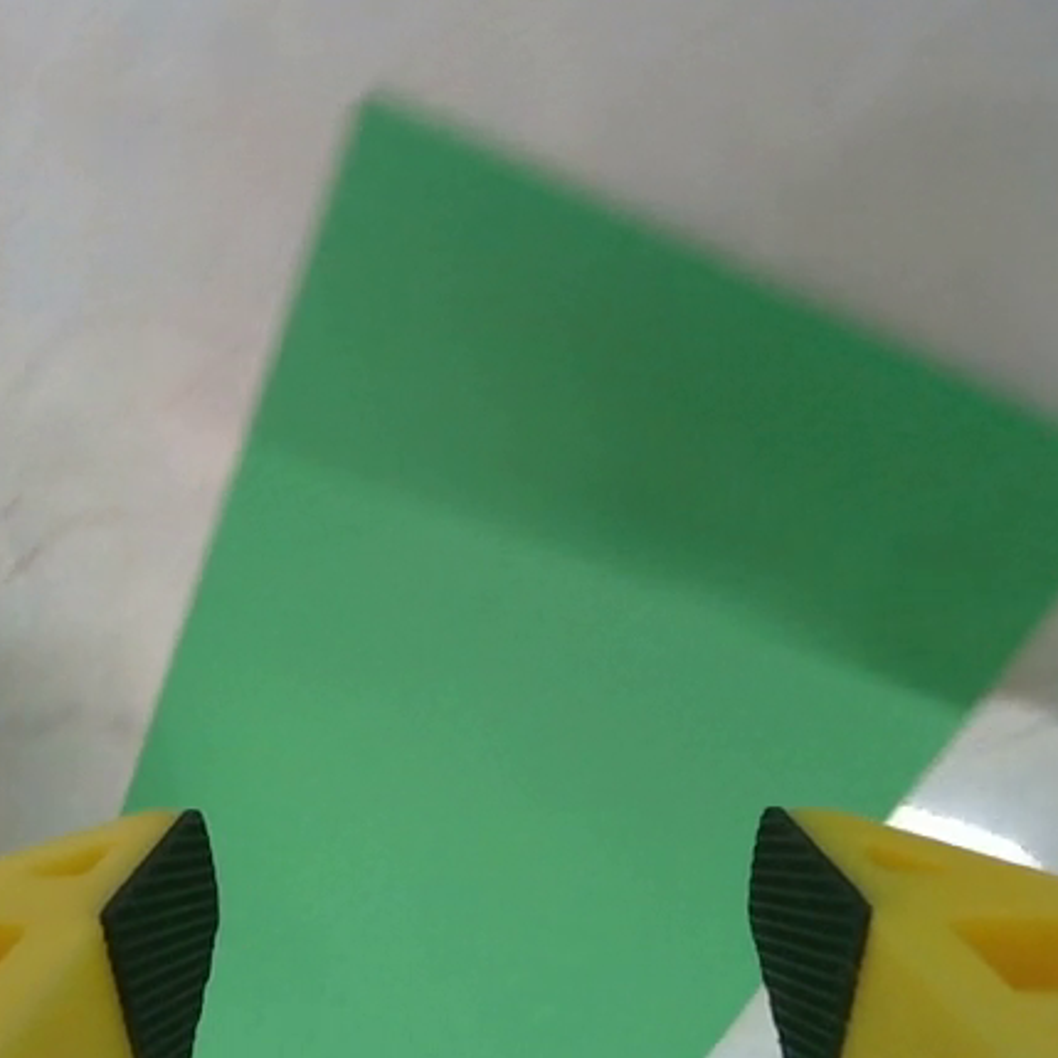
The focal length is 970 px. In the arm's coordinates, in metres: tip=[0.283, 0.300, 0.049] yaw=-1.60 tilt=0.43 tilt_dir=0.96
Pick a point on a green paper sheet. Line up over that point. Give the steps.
Green paper sheet: at (612, 553)
Spot straight below the gripper: (590, 691)
Offset right in the picture ~ 0.003 m
Offset up in the picture ~ 0.019 m
Picture right, in the arm's axes = (cos(yaw), sin(yaw)) = (cos(-1.60), sin(-1.60)) = (-0.029, -1.000)
Picture up, in the arm's axes = (-sin(yaw), cos(yaw)) = (1.000, -0.029)
Move = offset right * picture right + offset up * picture up = 0.003 * (-0.029, -1.000) + 0.019 * (1.000, -0.029) = (0.019, -0.004) m
Target = tip + move = (0.283, 0.300) + (0.019, -0.004) = (0.302, 0.296) m
Length of the move = sqrt(0.019**2 + (-0.004)**2) = 0.019 m
Lined up before the move (within 0.02 m)? 0.019 < 0.02, so yes
